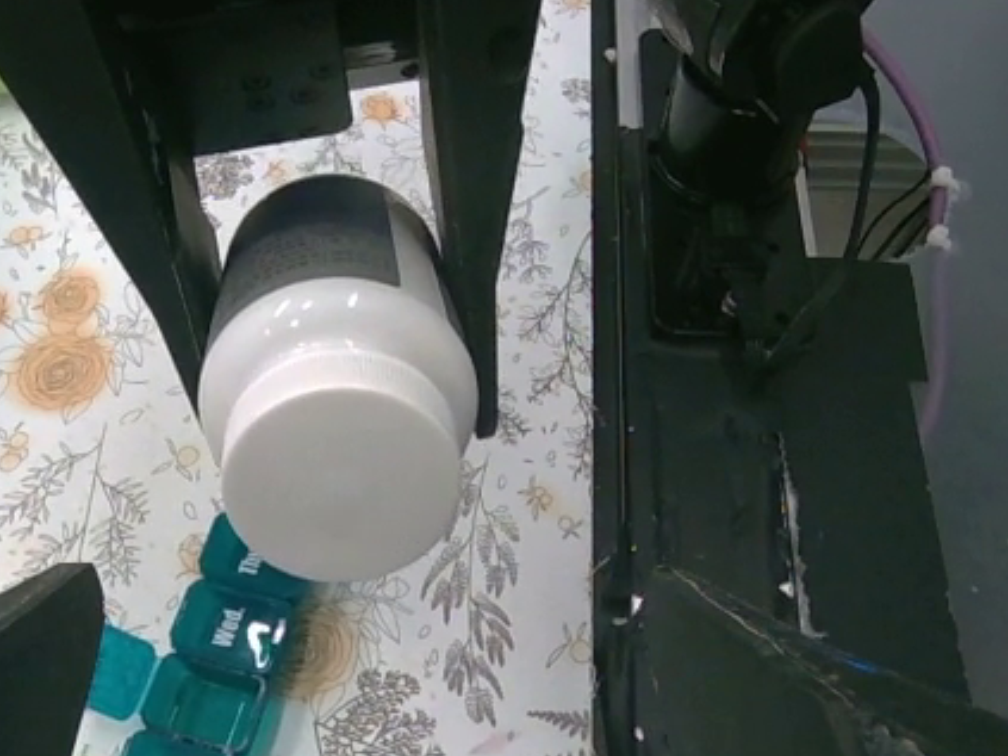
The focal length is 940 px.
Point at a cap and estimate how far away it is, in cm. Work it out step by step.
Pixel: (339, 456)
Endpoints: (222, 451), (459, 480)
Apparent span = √((459 − 222)² + (480 − 451)²) = 239 px
Real span ≈ 3.7 cm
Depth = focal length × real span / apparent span = 940 × 3.7 / 239 = 14.6 cm
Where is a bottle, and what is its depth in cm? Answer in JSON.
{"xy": [339, 394], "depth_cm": 13.9}
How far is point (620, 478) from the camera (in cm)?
37.8
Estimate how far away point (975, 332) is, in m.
0.401
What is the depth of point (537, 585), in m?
0.357
